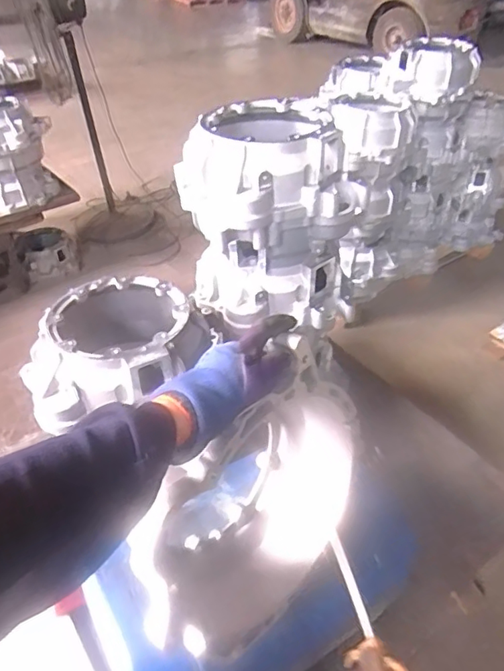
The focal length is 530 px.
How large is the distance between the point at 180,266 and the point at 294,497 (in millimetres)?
1870

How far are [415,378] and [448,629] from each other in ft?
3.207

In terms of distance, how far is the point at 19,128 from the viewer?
6.815 feet

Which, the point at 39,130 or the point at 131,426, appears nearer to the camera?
the point at 131,426

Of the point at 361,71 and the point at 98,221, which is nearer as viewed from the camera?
the point at 361,71

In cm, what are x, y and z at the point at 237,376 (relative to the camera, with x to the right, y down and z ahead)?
(-1.3, 3.8, 49.7)

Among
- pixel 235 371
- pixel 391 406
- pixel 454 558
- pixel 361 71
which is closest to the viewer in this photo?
pixel 235 371

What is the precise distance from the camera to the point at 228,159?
0.920m

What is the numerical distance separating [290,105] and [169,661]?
0.980 metres

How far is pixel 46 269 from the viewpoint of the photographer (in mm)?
2454

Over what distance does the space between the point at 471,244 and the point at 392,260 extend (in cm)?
72.7

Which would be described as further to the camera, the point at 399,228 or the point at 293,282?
the point at 399,228

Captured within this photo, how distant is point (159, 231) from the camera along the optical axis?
107.80 inches

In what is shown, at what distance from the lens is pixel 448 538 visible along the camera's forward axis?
104.5cm

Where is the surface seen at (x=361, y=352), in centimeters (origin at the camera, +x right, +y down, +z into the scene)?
(45.2, 7.1, 220.8)

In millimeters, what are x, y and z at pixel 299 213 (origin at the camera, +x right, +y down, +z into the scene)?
(84, -218, 952)

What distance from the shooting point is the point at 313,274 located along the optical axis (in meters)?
1.081

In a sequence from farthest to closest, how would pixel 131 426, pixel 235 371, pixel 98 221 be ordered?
1. pixel 98 221
2. pixel 235 371
3. pixel 131 426

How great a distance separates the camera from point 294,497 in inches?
30.19

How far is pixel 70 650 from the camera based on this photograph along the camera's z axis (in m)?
0.897

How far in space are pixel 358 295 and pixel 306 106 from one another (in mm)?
1154

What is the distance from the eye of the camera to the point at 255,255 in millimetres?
1061

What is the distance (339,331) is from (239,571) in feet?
5.261
